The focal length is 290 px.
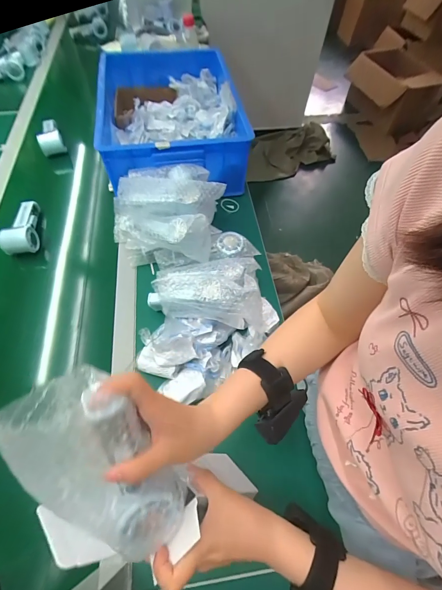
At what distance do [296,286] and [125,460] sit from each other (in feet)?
3.932

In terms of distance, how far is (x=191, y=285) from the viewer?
0.522 metres

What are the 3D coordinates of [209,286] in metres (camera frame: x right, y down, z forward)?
(-0.022, -0.016, 0.529)

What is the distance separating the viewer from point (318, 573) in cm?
26.7

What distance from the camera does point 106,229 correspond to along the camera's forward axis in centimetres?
138.8

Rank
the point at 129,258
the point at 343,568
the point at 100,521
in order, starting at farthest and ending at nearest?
1. the point at 129,258
2. the point at 343,568
3. the point at 100,521

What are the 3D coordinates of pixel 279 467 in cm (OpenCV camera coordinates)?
(9.2, 27.1, 46.1)

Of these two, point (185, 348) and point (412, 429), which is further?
point (185, 348)

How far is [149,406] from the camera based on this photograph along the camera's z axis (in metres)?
0.242

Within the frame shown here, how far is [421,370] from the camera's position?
182 millimetres

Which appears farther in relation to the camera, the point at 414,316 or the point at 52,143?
the point at 52,143

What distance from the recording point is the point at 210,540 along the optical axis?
269 mm

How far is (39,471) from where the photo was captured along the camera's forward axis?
20.7 cm

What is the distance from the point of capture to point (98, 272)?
151.8 centimetres

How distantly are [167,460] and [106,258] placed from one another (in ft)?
4.569

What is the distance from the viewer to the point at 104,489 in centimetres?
22.8

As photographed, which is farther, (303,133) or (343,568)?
(303,133)

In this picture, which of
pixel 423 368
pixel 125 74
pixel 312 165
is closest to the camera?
pixel 423 368

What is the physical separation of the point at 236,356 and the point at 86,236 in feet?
3.795

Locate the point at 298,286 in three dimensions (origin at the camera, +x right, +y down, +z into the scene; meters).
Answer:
(0.357, -0.039, 1.348)

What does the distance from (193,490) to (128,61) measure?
40.78 inches

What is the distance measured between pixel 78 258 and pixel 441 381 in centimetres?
154.9

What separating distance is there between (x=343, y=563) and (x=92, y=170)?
1507 mm
